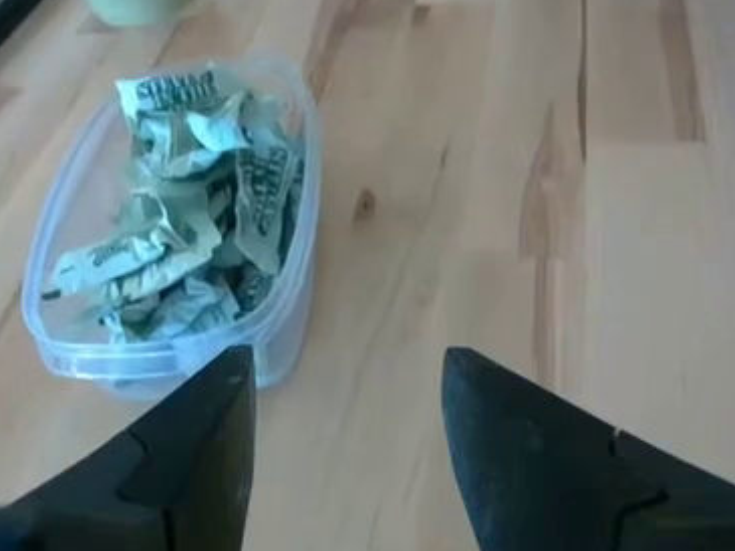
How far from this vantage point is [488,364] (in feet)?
0.331

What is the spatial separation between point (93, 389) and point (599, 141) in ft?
0.722

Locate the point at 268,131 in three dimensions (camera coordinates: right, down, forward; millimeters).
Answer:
(-34, -49, 221)

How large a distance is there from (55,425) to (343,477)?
0.106 m

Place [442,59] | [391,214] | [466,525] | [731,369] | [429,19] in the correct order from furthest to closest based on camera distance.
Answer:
[429,19] > [442,59] > [391,214] > [731,369] > [466,525]

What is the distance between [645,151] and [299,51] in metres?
0.180

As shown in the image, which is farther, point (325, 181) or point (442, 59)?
point (442, 59)

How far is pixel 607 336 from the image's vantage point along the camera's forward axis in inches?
8.63

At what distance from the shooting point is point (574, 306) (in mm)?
228

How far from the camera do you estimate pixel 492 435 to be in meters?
0.088

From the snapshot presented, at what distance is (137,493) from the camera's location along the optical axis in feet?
0.193

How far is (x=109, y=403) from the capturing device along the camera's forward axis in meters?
0.225

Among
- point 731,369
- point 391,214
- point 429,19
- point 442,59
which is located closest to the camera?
point 731,369

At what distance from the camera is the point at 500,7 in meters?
0.346

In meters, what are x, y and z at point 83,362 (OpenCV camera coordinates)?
(-0.083, 0.026, 0.183)

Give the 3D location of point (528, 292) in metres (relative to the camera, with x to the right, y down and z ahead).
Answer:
(0.055, 0.006, 0.233)

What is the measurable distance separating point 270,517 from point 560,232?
14.3 cm

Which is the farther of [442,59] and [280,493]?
[442,59]

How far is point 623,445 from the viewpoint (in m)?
0.075

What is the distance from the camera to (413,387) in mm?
216

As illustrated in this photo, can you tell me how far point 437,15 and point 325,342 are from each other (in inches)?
8.17

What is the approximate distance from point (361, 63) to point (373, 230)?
0.115 m

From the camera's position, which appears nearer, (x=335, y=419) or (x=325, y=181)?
(x=335, y=419)
